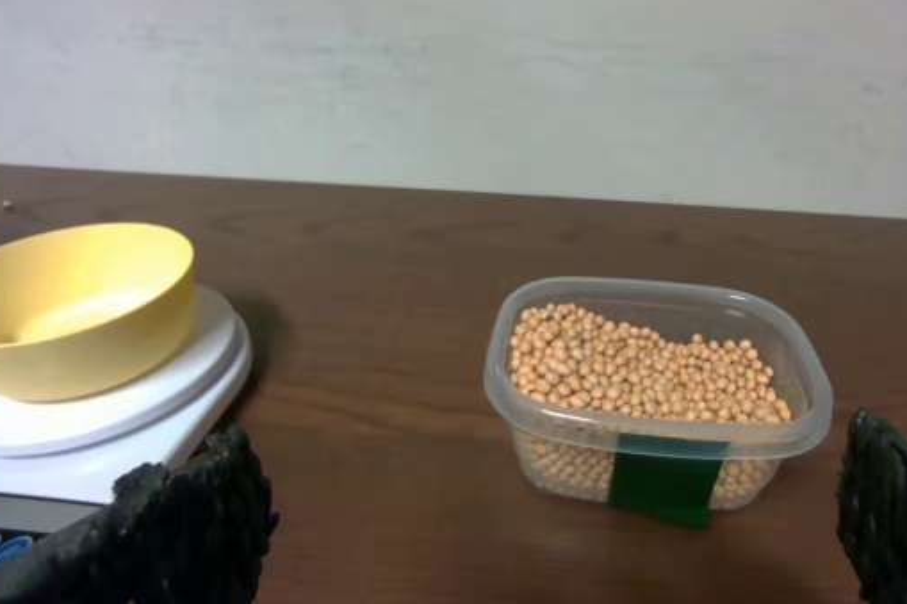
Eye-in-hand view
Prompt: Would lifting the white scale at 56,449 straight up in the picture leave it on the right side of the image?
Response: no

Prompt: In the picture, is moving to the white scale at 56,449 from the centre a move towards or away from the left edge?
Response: towards

